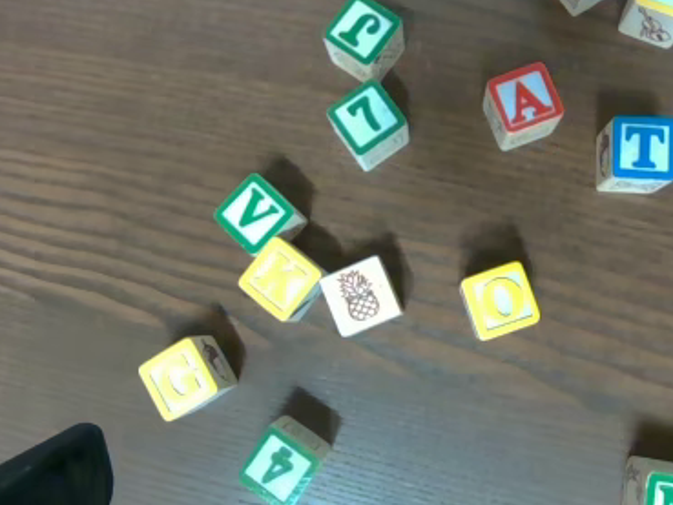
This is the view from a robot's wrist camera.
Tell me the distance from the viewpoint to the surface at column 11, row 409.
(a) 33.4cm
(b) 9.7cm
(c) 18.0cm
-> (a) 33.4cm
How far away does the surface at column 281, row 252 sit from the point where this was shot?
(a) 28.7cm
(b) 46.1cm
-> (a) 28.7cm
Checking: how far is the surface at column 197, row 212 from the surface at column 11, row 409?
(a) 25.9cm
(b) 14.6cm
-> (b) 14.6cm
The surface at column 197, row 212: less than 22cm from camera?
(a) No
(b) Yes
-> (a) No
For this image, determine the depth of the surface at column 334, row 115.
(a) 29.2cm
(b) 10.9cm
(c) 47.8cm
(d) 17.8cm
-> (a) 29.2cm
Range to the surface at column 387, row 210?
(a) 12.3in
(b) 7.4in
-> (a) 12.3in
